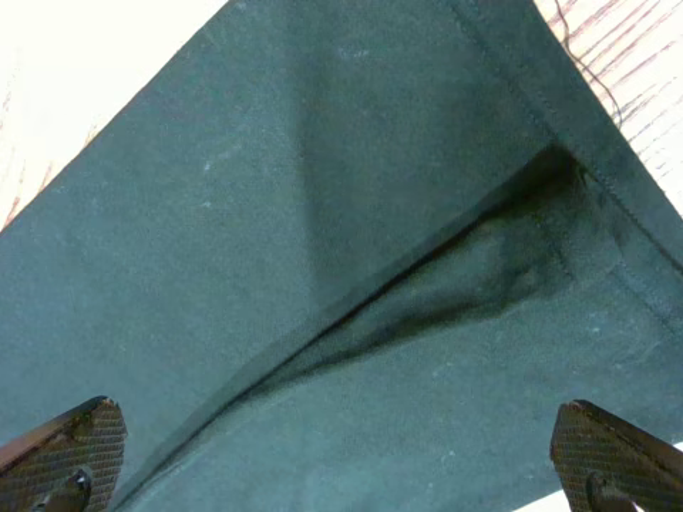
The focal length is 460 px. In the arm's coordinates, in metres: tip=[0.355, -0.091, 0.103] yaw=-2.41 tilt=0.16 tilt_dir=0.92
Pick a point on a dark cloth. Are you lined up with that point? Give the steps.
Dark cloth: pixel (359, 255)
Where the gripper would land: (379, 223)
Offset right in the image ≈ -0.008 m
Offset up in the image ≈ -0.016 m
Image right, in the arm's axes = (cos(yaw), sin(yaw)) = (cos(-2.41), sin(-2.41)) = (-0.744, -0.668)
Image up, in the arm's axes = (-sin(yaw), cos(yaw)) = (0.668, -0.744)
Move = offset right × image right + offset up × image up = -0.008 × (-0.744, -0.668) + (-0.016) × (0.668, -0.744) = (-0.005, 0.017) m
New position = tip + move = (0.355, -0.091) + (-0.005, 0.017) = (0.350, -0.074) m
Distance to move = √((-0.005)² + 0.017²) = 0.018 m
Lined up (within 0.02 m)? 0.018 < 0.02, so yes
